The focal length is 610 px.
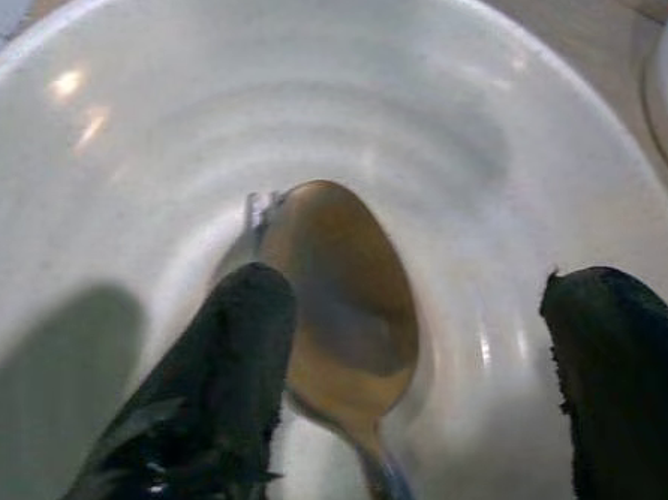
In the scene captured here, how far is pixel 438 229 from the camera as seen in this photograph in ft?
0.550

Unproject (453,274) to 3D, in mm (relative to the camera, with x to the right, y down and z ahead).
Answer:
(34, 7, 170)

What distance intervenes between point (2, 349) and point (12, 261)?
0.051ft

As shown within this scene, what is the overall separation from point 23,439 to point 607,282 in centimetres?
10.2

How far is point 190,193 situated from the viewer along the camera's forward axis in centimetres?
14.4

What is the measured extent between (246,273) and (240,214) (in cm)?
4.6

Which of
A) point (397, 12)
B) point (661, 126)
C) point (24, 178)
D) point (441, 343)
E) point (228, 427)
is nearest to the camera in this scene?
point (228, 427)

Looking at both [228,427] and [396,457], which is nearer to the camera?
[228,427]

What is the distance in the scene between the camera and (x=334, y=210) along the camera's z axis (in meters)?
0.156

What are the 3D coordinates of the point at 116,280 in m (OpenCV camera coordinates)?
(-0.046, 0.006, 0.133)

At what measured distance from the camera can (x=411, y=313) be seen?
0.159 meters

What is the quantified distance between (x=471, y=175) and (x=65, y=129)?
0.097 meters

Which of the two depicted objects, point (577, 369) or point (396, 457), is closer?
point (577, 369)

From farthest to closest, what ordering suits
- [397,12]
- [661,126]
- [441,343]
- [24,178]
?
[661,126], [441,343], [397,12], [24,178]

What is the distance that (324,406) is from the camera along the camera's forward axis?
0.142 meters

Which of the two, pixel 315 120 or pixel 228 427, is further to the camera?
pixel 315 120

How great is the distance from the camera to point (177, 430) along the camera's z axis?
0.217ft

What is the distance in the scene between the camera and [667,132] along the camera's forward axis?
246 millimetres

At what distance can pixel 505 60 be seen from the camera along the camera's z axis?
145mm

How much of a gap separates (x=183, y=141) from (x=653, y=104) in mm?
211

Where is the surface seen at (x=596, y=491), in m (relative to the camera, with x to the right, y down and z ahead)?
(0.035, 0.032, 0.079)

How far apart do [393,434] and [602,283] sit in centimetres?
7.9

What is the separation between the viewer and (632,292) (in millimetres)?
86
